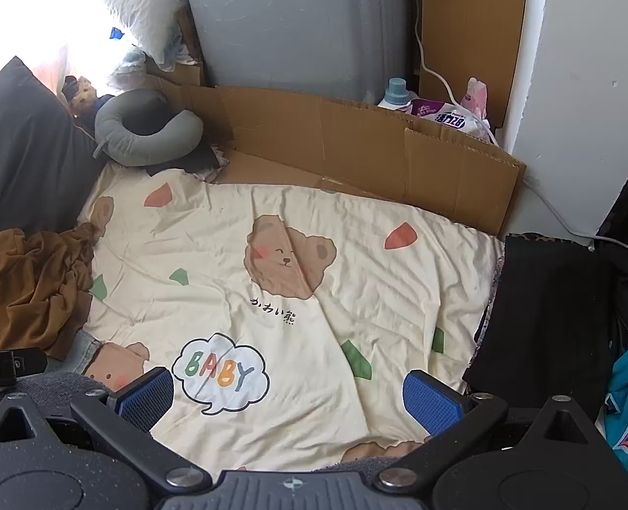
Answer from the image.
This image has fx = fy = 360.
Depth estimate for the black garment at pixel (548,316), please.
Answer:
Around 50.2 cm
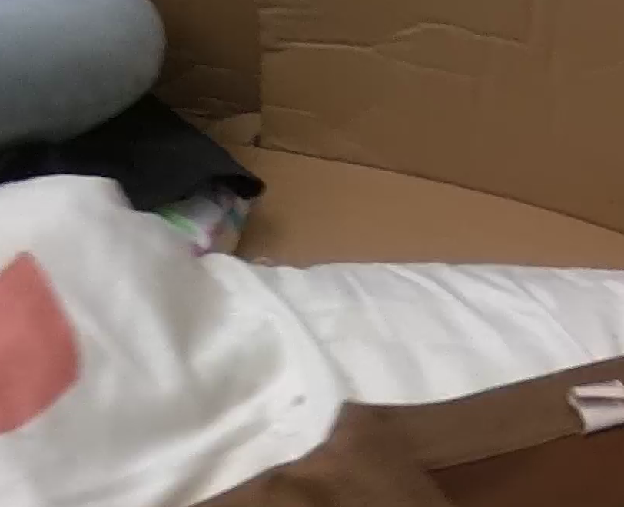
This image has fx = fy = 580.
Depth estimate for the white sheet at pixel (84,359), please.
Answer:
Around 17.4 cm
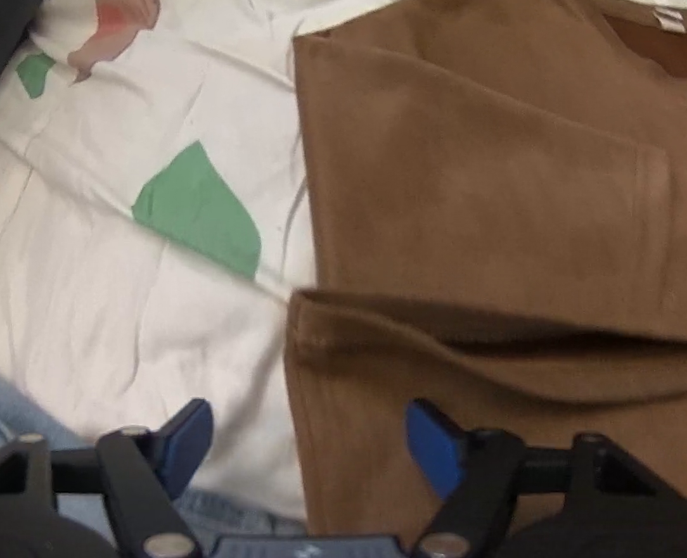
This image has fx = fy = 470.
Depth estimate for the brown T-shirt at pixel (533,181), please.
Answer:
Around 19.8 cm
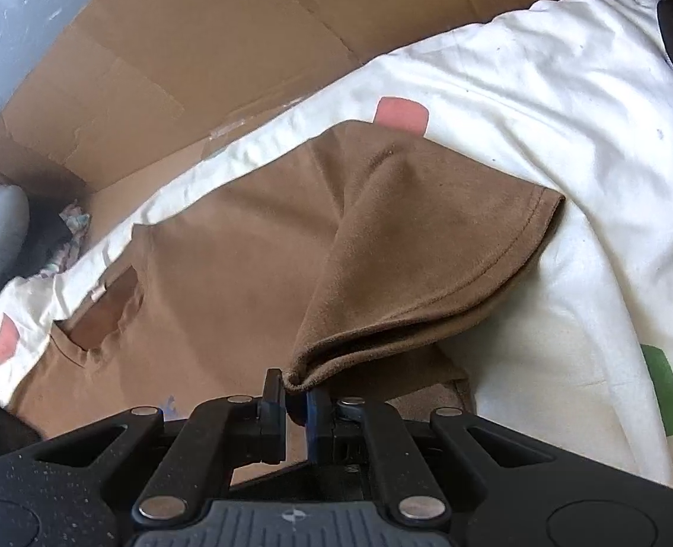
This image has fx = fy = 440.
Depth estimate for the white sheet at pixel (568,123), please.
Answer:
Around 22.6 cm
